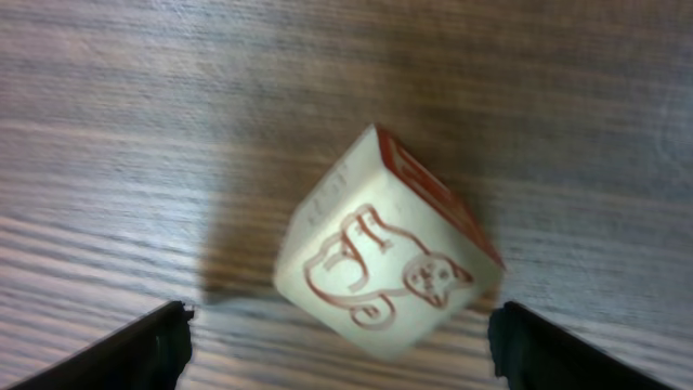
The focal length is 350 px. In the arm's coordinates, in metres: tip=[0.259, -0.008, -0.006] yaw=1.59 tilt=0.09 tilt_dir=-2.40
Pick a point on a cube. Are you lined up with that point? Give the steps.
Cube: pixel (388, 261)
Spot straight below the gripper: (345, 302)
Error right in the picture ≈ 0.010 m
Error up in the picture ≈ 0.029 m
Picture right, in the arm's axes = (cos(yaw), sin(yaw)) = (cos(1.59), sin(1.59)) = (-0.019, 1.000)
Picture up, in the arm's axes = (-sin(yaw), cos(yaw)) = (-1.000, -0.019)
Move = error right · picture right + error up · picture up = 0.010 · (-0.019, 1.000) + 0.029 · (-1.000, -0.019) = (-0.029, 0.009) m
Goal = tip + move = (0.259, -0.008) + (-0.029, 0.009) = (0.230, 0.001) m
Length of the move = √((-0.029)² + 0.009²) = 0.030 m
Lined up (within 0.02 m)? 0.030 ≥ 0.02, so no
